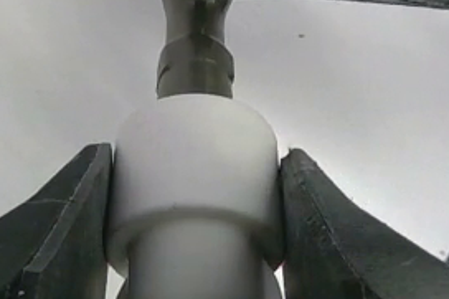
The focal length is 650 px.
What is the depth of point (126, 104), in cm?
29.3
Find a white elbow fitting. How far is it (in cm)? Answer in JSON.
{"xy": [193, 240], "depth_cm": 12.0}
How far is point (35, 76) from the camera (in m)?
0.286
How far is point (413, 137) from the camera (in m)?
0.326
